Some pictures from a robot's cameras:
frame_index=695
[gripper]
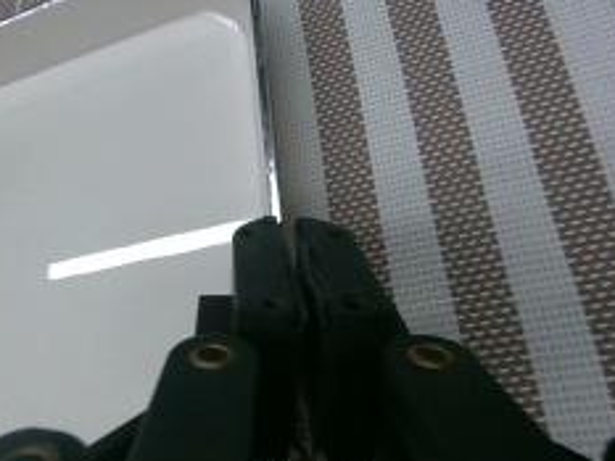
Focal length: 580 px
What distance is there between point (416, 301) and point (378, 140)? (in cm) 4.0
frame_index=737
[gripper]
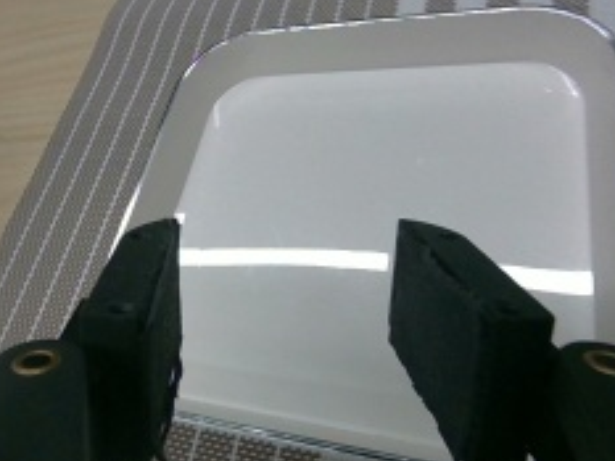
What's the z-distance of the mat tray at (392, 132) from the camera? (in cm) 21.1
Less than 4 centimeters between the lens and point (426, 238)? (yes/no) No
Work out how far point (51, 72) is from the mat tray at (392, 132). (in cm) 18.4
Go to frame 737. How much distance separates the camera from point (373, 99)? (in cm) 22.1
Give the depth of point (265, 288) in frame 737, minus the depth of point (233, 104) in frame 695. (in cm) 3.6
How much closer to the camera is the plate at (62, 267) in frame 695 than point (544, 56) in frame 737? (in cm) 5.8
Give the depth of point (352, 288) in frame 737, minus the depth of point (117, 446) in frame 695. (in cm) 12.1
